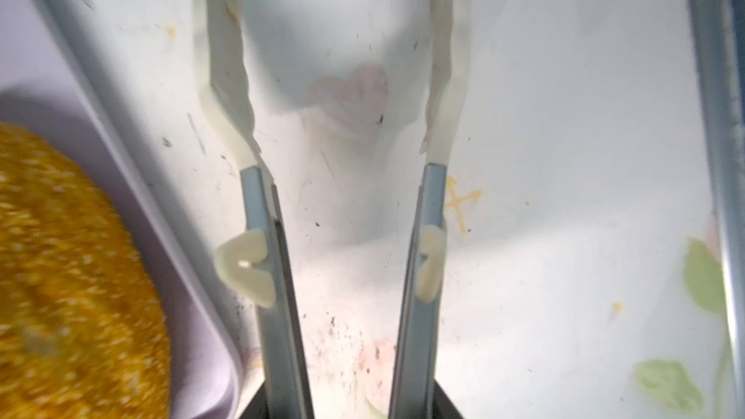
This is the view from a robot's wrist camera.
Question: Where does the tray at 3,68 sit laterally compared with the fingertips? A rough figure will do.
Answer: 15 cm to the left

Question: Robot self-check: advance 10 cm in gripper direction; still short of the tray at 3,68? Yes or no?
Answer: No

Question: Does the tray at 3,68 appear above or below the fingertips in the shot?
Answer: Above

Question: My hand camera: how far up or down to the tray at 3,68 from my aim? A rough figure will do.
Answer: 9 cm up

